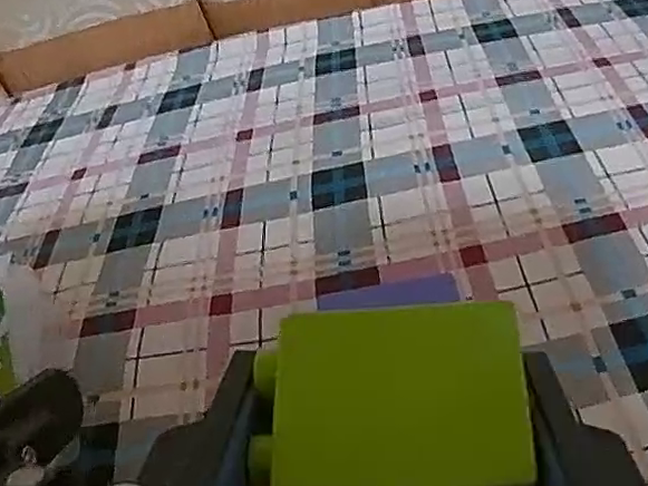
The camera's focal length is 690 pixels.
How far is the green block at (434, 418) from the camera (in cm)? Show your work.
Physical size ≈ 3.8 cm
Opposite edges: (271, 429), (531, 413)
Size in the image = √((531 - 271)² + (429 - 413)²) = 260 px
Distance from the camera = focal length × physical size / size in the image = 690 × 3.8 / 260 = 10.1 cm
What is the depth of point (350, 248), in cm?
23.6
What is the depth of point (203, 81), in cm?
36.2
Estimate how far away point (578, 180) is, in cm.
24.4
